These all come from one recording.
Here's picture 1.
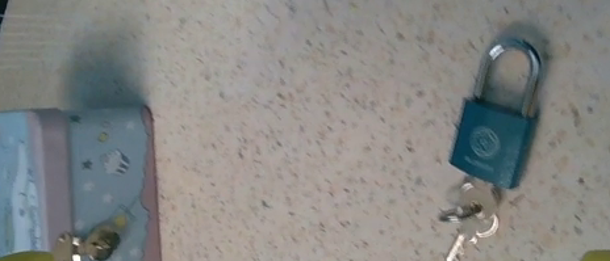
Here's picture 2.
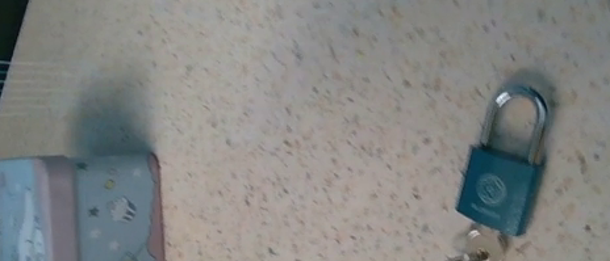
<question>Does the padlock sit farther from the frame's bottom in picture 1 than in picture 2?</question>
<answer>Yes.</answer>
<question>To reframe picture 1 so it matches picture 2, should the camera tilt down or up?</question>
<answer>Up.</answer>
